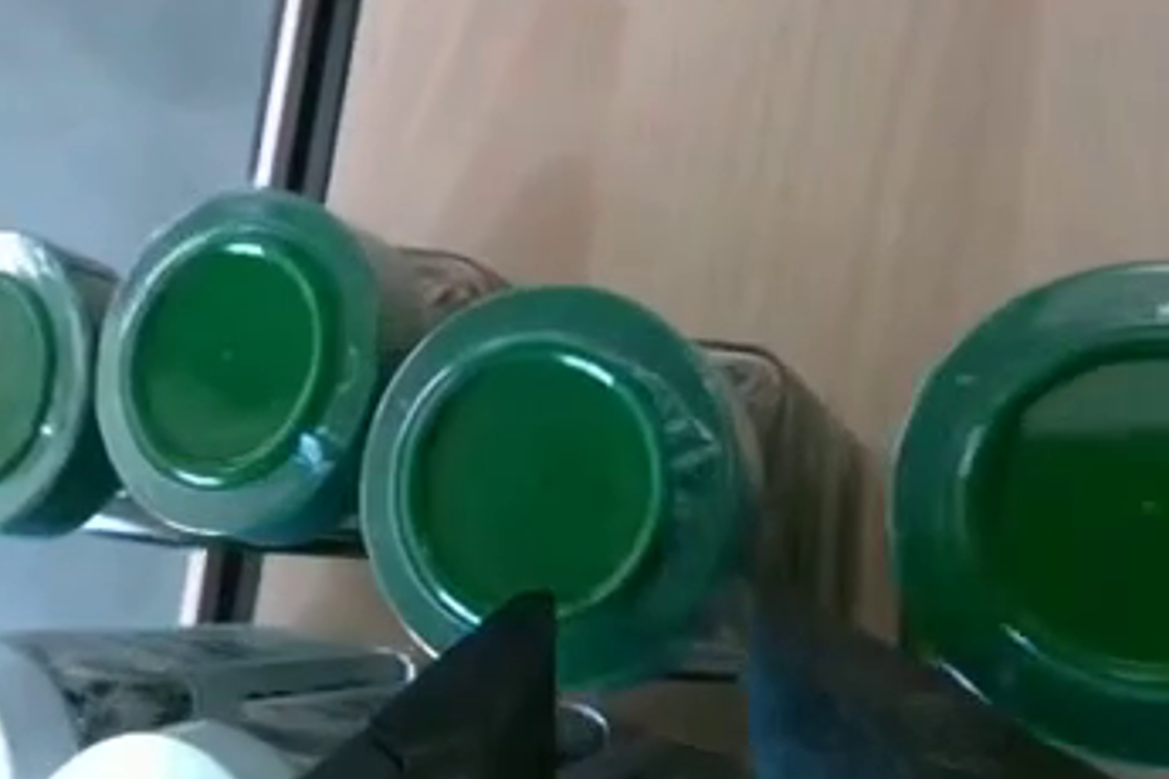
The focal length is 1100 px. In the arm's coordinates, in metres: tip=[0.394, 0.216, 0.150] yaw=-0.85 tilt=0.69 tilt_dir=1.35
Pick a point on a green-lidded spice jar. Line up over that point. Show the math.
Green-lidded spice jar: pixel (272, 309)
Going straight down, the gripper lands at: (650, 632)
Gap right in the image ≈ -0.046 m
Gap up in the image ≈ 0.039 m
Image right, in the arm's axes = (cos(yaw), sin(yaw)) = (cos(-0.85), sin(-0.85)) = (0.660, -0.751)
Image up, in the arm's axes = (-sin(yaw), cos(yaw)) = (0.751, 0.660)
Move = gap right * image right + gap up * image up = -0.046 * (0.660, -0.751) + 0.039 * (0.751, 0.660) = (-0.001, 0.060) m
Goal = tip + move = (0.394, 0.216) + (-0.001, 0.060) = (0.393, 0.276) m
Distance to move = sqrt((-0.001)^2 + 0.060^2) = 0.060 m
Lined up before moving (within 0.02 m)? 0.060 >= 0.02, so no
